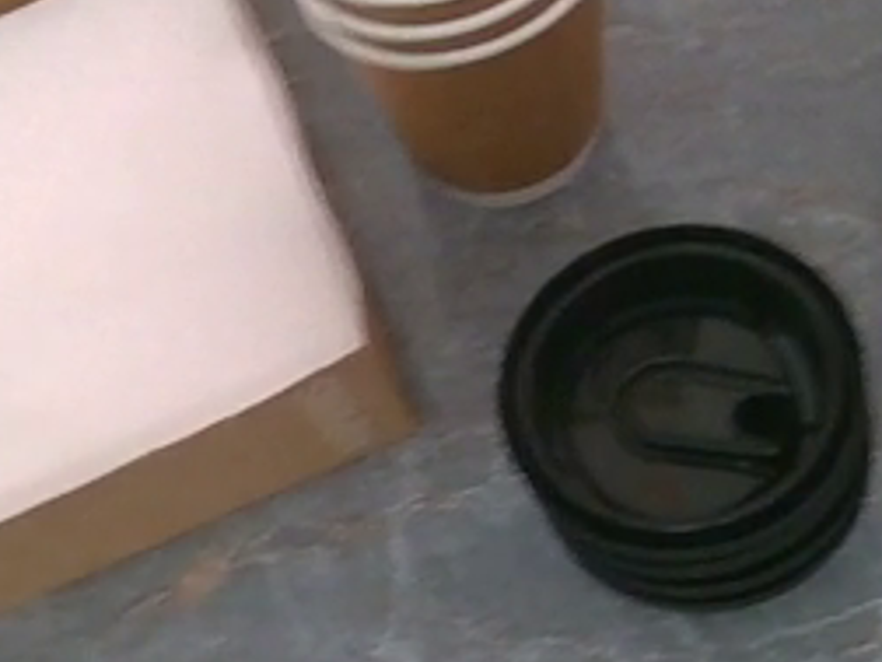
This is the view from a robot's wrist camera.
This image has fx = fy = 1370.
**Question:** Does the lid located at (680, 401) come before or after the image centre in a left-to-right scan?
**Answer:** After.

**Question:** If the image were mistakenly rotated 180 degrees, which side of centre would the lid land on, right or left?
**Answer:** Left.

